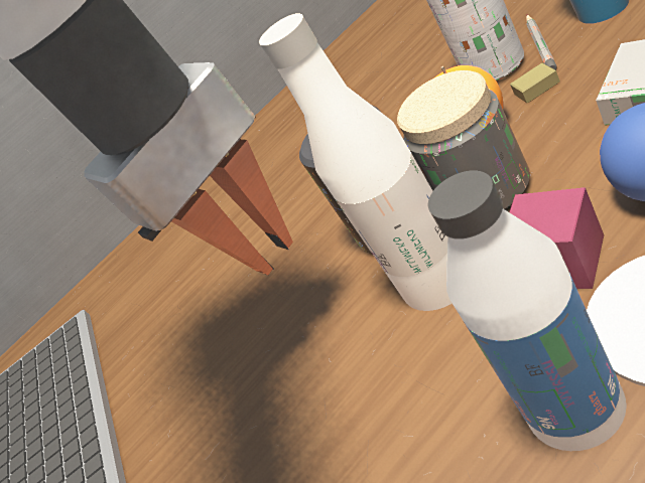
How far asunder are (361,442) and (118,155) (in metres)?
0.244

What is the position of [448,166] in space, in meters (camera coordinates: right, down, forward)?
(0.094, -0.056, 0.516)

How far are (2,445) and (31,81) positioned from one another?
42.2cm

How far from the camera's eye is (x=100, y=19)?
358 mm

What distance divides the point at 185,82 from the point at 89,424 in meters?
0.346

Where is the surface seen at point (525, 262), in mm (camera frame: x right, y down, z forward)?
(90, 9, 308)

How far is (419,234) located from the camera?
18.43 inches

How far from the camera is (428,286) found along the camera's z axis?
49.5 centimetres

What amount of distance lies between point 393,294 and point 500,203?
252 millimetres

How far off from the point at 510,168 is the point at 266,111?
0.464 m

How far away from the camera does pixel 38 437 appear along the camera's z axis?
0.630 m

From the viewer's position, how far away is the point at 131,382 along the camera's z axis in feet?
2.110

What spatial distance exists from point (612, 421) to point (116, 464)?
1.251 feet

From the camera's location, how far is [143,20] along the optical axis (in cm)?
81.4

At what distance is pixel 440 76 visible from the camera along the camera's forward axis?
54.2 centimetres

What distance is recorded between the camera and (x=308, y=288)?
606mm

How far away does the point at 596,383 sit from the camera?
1.164 feet

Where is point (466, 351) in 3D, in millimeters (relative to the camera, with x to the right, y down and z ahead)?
(98, 75, 470)
